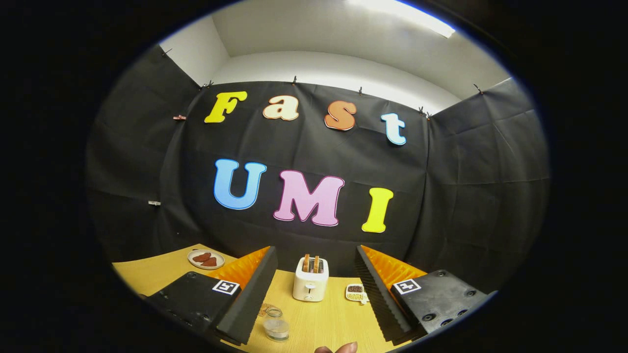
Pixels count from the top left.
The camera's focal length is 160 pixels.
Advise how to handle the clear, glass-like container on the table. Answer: Grip it gently and keep it upright, since it may be fragile.
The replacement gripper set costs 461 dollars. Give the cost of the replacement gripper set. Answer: 461 dollars
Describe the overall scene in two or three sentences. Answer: A two-jawed gripper reaches over a light wooden table holding a white toaster with bread in it, a plate of food and a few small items. Behind the table hangs a black backdrop decorated with large colorful letters spelling "Fast UMI".
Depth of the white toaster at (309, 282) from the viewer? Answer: 43.8 cm
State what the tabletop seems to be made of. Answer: Light-colored wood
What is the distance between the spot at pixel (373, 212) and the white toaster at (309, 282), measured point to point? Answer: 54.3 cm
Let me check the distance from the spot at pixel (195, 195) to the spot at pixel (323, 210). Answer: 80.0 cm
